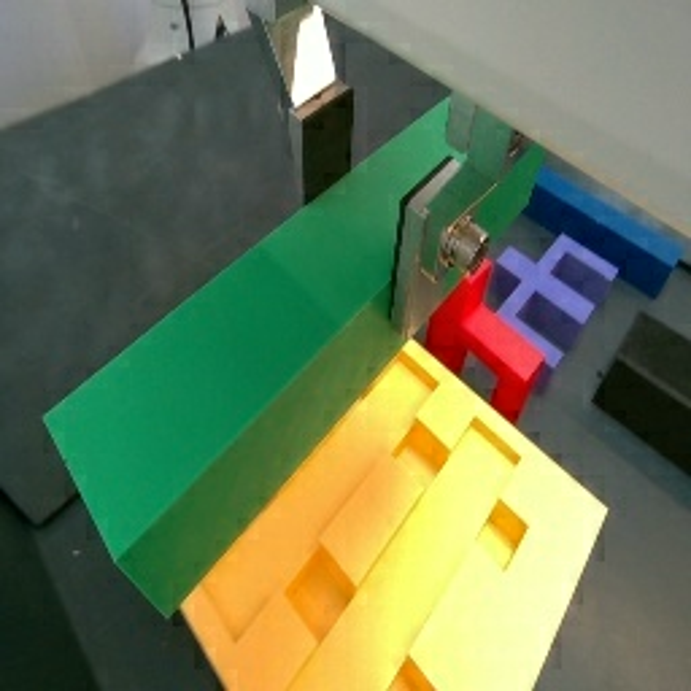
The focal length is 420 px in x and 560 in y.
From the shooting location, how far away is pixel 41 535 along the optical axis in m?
0.320

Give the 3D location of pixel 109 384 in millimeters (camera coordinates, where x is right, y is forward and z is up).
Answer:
(-56, 104, -7)

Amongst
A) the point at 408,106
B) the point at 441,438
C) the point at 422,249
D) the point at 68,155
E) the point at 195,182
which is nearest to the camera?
the point at 422,249

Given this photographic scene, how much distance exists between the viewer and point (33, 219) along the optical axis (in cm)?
32.1

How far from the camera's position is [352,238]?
0.134 meters

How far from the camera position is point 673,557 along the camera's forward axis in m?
0.325

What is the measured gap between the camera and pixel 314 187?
0.457 feet

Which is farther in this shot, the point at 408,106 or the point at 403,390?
the point at 408,106

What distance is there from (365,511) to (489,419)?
0.113m

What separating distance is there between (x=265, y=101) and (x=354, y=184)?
1.097 ft

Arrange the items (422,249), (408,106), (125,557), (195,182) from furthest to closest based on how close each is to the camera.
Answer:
(408,106)
(195,182)
(422,249)
(125,557)

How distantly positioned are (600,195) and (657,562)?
14.73 inches

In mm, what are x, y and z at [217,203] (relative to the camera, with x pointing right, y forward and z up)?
(-115, 404, 104)

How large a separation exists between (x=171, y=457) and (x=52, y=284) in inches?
11.85

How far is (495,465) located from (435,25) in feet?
0.953

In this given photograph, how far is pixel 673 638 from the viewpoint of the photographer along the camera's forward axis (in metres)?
0.296

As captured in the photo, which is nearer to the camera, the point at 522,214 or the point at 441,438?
the point at 441,438

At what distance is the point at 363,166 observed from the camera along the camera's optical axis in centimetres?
15.2

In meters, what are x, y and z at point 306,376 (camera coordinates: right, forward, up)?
(-0.008, 0.112, -0.006)

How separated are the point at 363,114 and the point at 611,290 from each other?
1.081 feet

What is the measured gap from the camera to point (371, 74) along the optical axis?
51.6cm

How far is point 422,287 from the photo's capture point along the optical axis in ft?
0.410

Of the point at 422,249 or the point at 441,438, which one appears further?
the point at 441,438
